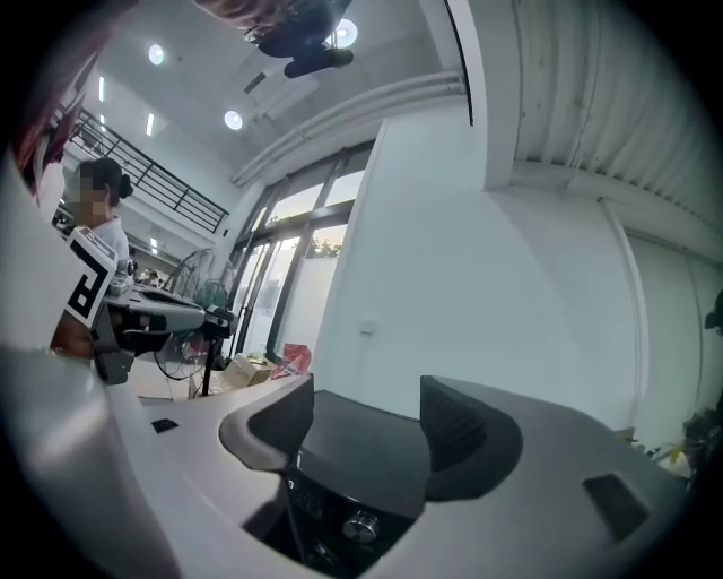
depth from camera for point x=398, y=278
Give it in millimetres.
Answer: ~1172mm.
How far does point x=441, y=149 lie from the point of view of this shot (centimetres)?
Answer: ~142.1cm.
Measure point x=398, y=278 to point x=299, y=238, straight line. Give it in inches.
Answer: ~70.9in.
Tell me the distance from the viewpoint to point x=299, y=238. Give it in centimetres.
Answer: ~232.6cm.
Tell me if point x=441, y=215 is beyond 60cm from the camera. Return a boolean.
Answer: True
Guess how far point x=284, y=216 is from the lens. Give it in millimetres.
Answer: ~2809mm.
